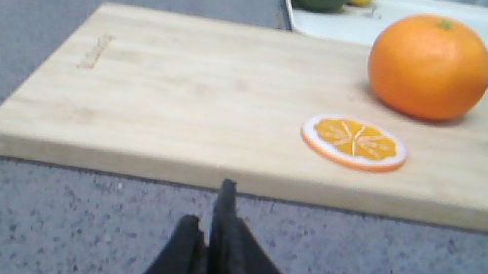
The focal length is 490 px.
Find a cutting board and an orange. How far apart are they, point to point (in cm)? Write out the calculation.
Cutting board: pixel (151, 94), depth ≈ 30.3 cm
Orange: pixel (431, 65), depth ≈ 30.4 cm
Gap across the image ≈ 17.2 cm
Depth gap = 30.4 - 30.3 = 0.1 cm
Distance = √(gap across the image² + depth gap²) = √(17.2² + 0.1²) = 17.2 cm
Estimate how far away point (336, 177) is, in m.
0.249
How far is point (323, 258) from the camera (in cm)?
21.9
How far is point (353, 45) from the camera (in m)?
0.448
